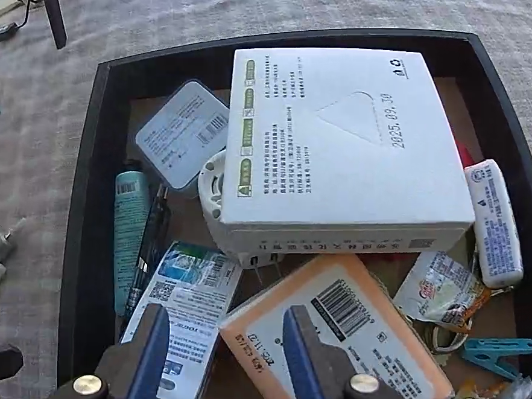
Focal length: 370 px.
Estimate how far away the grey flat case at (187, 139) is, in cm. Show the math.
Actual size ≈ 6.9 cm
Endpoints: (157, 173), (222, 102)
Size in the image = √((222 − 157)² + (173 − 102)²) = 96 px
Distance = focal length × actual size ÷ size in the image = 370 × 6.9 ÷ 96 = 26.6 cm
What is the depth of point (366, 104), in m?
0.179
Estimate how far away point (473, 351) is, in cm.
18.6
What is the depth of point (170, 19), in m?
0.365
